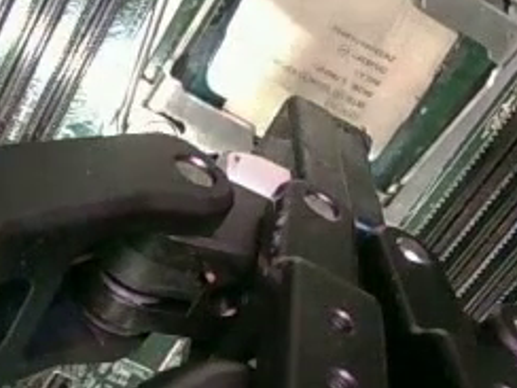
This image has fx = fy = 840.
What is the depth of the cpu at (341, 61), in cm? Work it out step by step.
Actual size ≈ 4.4 cm
Edges: (238, 10), (420, 101)
Apparent size = √((420 - 238)² + (101 - 10)²) = 203 px
Distance from the camera = focal length × actual size / apparent size = 840 × 4.4 / 203 = 18.2 cm
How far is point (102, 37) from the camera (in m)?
0.184
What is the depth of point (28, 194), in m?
0.093
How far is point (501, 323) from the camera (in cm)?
12.2
